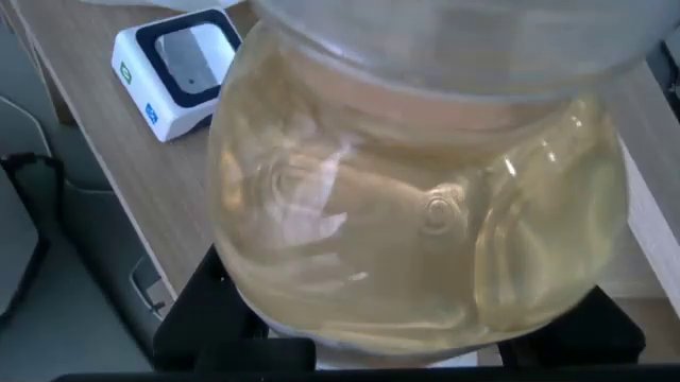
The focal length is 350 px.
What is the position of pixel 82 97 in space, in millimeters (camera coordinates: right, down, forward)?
(-244, -88, 325)

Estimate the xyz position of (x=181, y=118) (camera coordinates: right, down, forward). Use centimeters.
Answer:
(-14.4, -6.5, 31.4)

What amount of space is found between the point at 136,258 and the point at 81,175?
257 mm

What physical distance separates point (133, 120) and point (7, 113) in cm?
80.9

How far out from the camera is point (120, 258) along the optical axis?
0.88 metres

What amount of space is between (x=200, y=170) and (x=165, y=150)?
0.04 meters

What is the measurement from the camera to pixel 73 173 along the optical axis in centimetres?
88.2

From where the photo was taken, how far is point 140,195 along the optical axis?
330 millimetres

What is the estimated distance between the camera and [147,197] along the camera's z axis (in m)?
0.33

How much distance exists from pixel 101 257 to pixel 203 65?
0.77m

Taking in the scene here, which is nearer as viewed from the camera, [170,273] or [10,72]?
[170,273]

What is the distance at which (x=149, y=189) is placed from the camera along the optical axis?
13.21 inches

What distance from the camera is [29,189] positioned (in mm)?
833

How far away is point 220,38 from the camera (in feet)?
1.13

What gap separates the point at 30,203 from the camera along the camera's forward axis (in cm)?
83.7

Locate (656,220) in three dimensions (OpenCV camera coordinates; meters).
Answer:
(0.265, 0.026, 0.289)

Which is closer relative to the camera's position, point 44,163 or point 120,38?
point 120,38

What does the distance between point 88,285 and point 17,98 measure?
51.0 cm

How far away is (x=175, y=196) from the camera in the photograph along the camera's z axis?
34.6cm

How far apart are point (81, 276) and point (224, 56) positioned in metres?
0.80

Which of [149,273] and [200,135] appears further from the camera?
[149,273]
